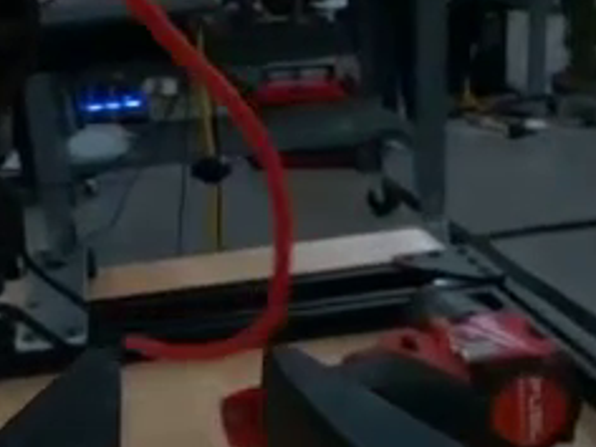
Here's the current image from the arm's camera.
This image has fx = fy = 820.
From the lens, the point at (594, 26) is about 4.07 m away.
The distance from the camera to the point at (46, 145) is 2.38 m.
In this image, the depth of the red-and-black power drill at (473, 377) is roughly 0.44 m.
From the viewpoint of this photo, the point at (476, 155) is 3.80 m away.
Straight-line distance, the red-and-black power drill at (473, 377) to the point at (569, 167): 3.29 m.
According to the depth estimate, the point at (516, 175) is 3.50 m from the camera.
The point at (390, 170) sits 3.36 m from the camera.
